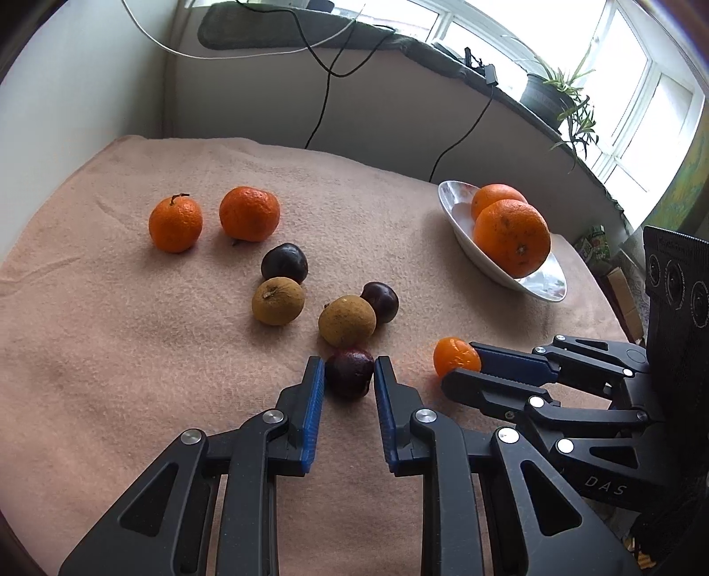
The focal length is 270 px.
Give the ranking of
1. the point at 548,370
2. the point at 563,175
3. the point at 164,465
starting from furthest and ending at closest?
the point at 563,175 → the point at 548,370 → the point at 164,465

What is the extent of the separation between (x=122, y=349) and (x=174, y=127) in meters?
0.423

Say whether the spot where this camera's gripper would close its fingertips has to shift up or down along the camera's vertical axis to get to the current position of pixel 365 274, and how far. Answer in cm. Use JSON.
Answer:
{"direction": "up", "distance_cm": 4.8}

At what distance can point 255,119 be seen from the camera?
346 millimetres

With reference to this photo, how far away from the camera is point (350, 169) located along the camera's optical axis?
10.90 inches

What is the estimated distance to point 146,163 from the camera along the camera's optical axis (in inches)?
7.37

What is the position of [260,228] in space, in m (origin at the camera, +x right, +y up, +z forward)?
(-0.055, 0.041, 0.159)

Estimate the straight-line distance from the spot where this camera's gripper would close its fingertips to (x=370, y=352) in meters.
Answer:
0.020

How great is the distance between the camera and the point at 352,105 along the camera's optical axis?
1.149 feet

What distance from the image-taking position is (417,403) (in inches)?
3.41

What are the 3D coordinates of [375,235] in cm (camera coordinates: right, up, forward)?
(2.1, 4.8, 21.4)

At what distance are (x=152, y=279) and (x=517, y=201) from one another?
27.5 cm

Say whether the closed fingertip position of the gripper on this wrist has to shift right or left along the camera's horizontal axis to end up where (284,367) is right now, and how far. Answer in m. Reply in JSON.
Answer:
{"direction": "left", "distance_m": 0.031}

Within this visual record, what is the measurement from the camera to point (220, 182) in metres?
0.198

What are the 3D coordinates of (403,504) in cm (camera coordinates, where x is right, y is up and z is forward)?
(2.5, -9.5, 9.5)

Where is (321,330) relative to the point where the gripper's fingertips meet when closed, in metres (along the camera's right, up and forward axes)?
(-0.014, 0.016, 0.007)

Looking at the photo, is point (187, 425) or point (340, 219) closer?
point (187, 425)

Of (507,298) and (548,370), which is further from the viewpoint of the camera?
(507,298)

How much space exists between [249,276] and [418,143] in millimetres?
408

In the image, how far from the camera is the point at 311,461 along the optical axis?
7.2 centimetres

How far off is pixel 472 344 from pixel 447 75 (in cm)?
43.5

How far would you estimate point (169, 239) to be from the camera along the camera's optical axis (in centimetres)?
13.3

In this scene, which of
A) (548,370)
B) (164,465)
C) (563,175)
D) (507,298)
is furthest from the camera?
(563,175)

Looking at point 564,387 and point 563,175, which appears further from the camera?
point 563,175

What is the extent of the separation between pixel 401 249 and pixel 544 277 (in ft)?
0.596

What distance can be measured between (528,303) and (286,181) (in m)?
0.262

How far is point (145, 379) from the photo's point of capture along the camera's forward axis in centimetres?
9.5
